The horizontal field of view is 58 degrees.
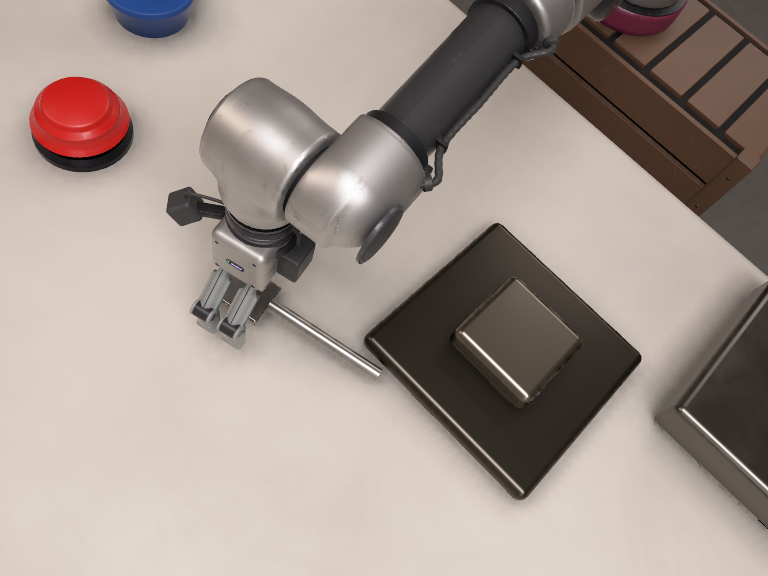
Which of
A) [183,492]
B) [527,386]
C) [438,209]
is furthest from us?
[438,209]

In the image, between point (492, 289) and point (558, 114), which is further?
point (558, 114)

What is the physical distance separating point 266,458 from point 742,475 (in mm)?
503

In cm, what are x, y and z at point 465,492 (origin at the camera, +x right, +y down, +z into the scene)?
(8.4, 21.2, 72.5)

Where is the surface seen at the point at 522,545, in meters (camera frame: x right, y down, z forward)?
(0.141, 0.263, 0.714)

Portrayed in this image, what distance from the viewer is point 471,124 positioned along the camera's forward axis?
94.3 centimetres

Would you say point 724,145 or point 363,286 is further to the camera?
point 724,145

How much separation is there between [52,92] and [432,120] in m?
0.476

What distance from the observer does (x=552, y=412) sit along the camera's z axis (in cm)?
75.9

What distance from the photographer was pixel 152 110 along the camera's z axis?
849mm

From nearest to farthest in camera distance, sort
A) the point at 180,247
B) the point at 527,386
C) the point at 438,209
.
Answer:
the point at 527,386 → the point at 180,247 → the point at 438,209

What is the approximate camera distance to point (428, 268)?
2.730ft

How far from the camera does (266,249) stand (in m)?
0.595

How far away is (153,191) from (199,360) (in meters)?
0.213

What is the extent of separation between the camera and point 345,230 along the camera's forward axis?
1.606ft

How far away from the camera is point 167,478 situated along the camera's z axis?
67.2 centimetres

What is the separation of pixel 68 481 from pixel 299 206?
14.68 inches

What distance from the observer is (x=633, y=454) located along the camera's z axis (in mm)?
782

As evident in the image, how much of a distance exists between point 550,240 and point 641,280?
0.127 meters

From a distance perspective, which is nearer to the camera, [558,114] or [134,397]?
[134,397]

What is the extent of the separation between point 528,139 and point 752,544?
55.7 centimetres

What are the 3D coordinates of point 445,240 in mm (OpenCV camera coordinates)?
(75, -58, 854)

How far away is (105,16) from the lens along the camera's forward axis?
0.896m
